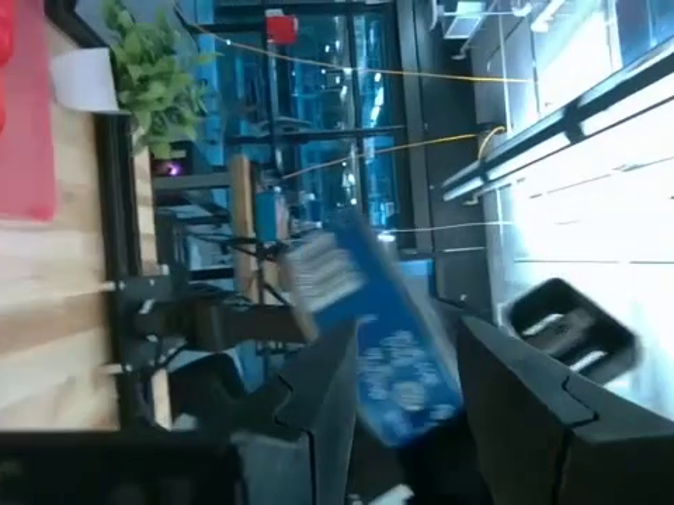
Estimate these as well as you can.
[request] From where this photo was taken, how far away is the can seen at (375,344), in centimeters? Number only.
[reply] 13.7
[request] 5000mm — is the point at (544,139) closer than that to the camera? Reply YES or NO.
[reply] YES
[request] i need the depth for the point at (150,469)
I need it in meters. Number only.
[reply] 0.037
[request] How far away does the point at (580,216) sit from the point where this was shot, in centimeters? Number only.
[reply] 327.0
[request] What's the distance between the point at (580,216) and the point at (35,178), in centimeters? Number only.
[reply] 355.6
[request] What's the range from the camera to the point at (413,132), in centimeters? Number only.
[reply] 475.7
